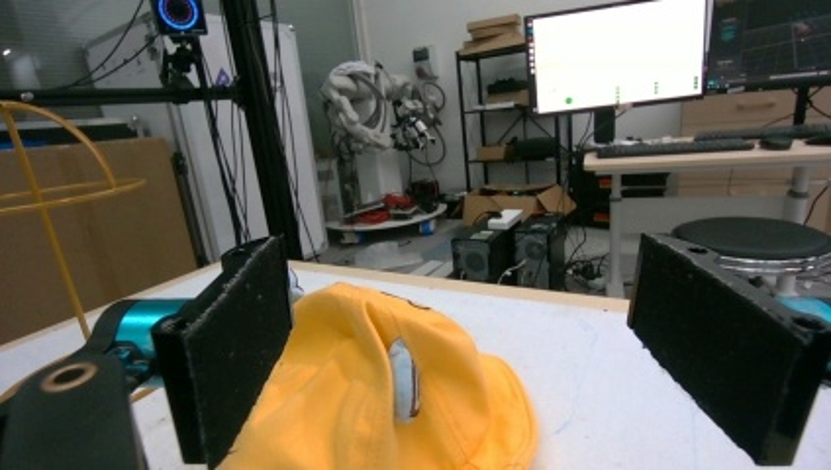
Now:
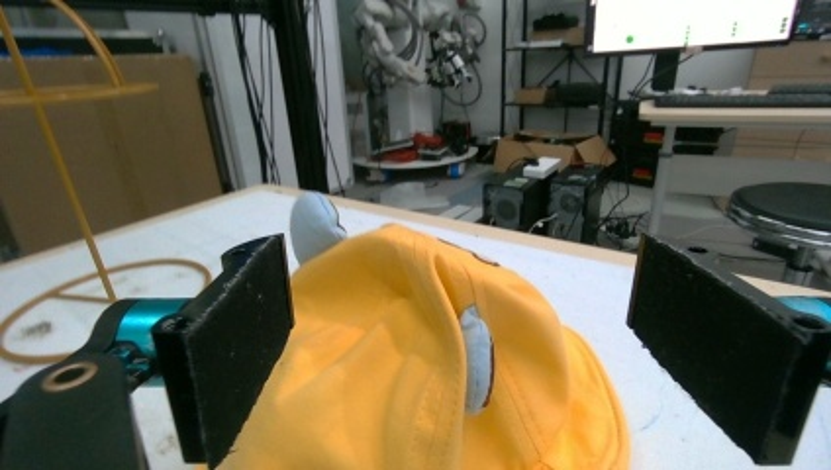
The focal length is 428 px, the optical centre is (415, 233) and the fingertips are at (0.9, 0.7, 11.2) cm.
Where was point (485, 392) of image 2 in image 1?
[409, 402]
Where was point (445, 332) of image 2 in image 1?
[377, 359]
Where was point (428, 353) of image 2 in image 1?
[366, 377]
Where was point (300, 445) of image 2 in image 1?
[271, 455]
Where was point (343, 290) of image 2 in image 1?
[303, 337]
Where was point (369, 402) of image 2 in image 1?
[323, 418]
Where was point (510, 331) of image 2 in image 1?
[435, 359]
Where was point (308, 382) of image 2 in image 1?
[277, 408]
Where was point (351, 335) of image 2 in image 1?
[310, 371]
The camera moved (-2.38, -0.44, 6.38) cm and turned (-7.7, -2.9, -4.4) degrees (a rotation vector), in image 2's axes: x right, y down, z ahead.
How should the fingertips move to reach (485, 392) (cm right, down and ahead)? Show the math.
Match in image 1: (409, 402)
Lens distortion: small
With the camera's turn undone = (409, 402) rotated by (7.7, 2.9, 4.4) degrees = (420, 338)
Parallax in x = 420 - 485 = -65 px
Pixels from centre = 420 - 415 = 5 px
Depth = (focal length * move right - pixels from centre * move ahead) / parallax = (428 * (-2.38) - 5 * 6.38) / (-65) = (-1018.64 - 31.9) / (-65) = -1050.54 / (-65) = 16.2 cm
Right of the camera = (x - centre x) * depth / focal length = (485 - 415) * 16.2 / 428 = 2.6 cm
Down from the camera = (y - centre y) * depth / focal length = (392 - 233) * 16.2 / 428 = 6.0 cm
From the fingertips = (right, down, depth) - fingertips = (2.6, 6.0, 16.2) - (0.9, 0.7, 11.2) = (1.7, 5.3, 5.0) cm
If I closed now, would that point be between the fingertips? no
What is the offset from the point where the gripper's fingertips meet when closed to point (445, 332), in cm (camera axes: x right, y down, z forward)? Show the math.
Match in image 1: (377, 359)
Lens distortion: small
With the camera's turn undone = (377, 359) rotated by (7.7, 2.9, 4.4) degrees = (392, 296)
Parallax in x = 392 - 445 = -53 px
Pixels from centre = 392 - 415 = -23 px
Depth = (focal length * move right - pixels from centre * move ahead) / parallax = (428 * (-2.38) - (-23) * 6.38) / (-53) = (-1018.64 - (-146.74)) / (-53) = -871.9 / (-53) = 16.5 cm
Right of the camera = (x - centre x) * depth / focal length = (445 - 415) * 16.5 / 428 = 1.2 cm
Down from the camera = (y - centre y) * depth / focal length = (332 - 233) * 16.5 / 428 = 3.8 cm
From the fingertips = (right, down, depth) - fingertips = (1.2, 3.8, 16.5) - (0.9, 0.7, 11.2) = (0.3, 3.1, 5.3) cm
If I closed now, would that point be between the fingertips? no
